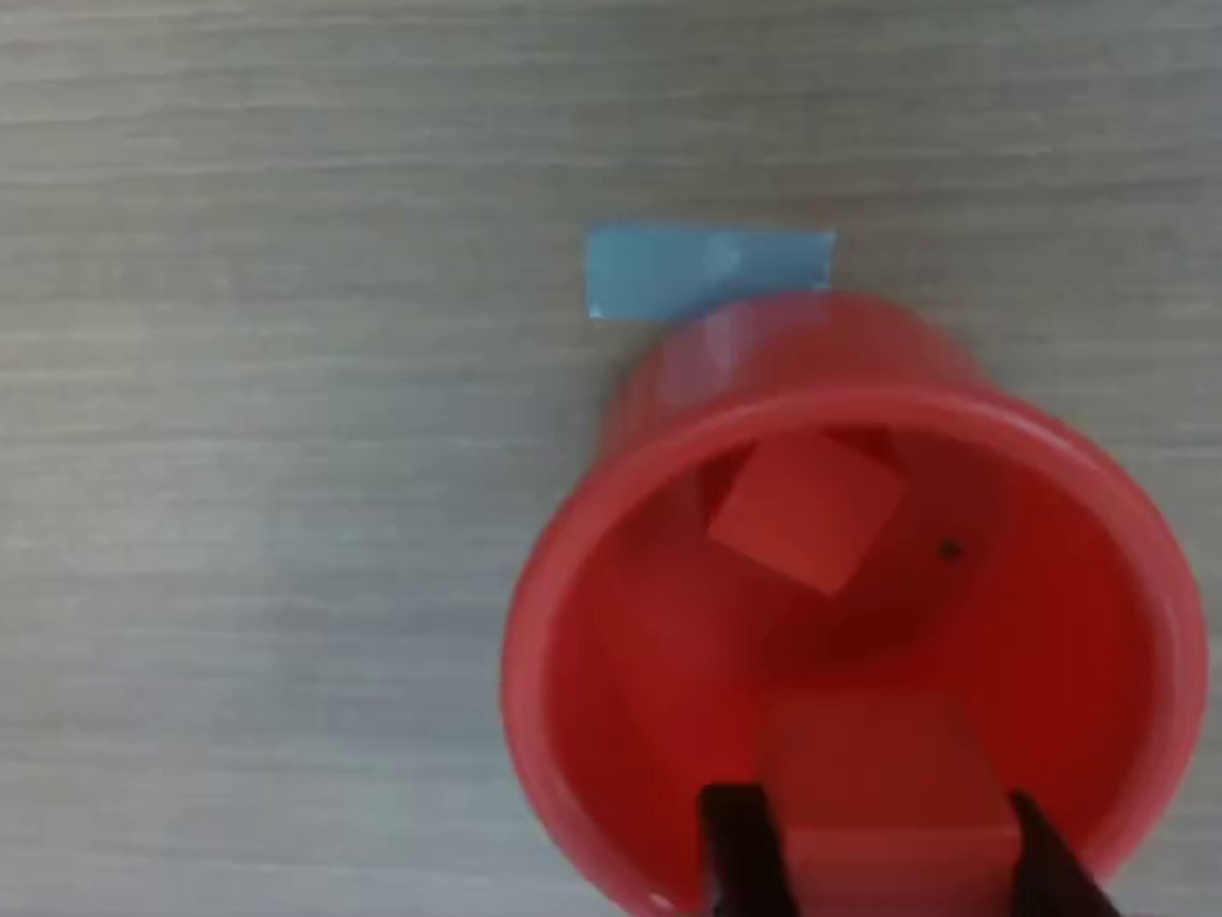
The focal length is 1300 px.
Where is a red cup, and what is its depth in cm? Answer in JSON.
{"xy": [1022, 591], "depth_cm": 22.6}
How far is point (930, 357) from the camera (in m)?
0.190
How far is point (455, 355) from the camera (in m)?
0.241
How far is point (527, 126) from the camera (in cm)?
22.6
